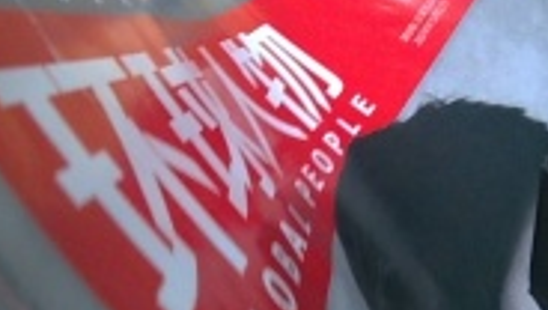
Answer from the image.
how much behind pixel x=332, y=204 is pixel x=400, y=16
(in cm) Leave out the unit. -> 3.9
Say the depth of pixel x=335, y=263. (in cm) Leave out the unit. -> 13.7
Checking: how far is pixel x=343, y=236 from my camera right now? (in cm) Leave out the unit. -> 14.1
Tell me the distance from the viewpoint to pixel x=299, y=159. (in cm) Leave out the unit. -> 14.3
